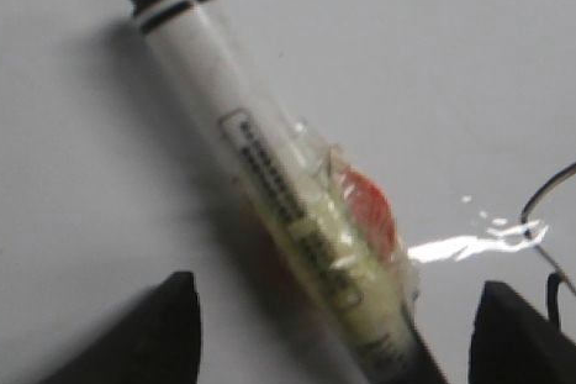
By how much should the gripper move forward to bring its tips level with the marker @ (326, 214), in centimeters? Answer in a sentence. Along where the gripper points, the separation between its tips and the marker @ (326, 214) is 0.9 centimeters.
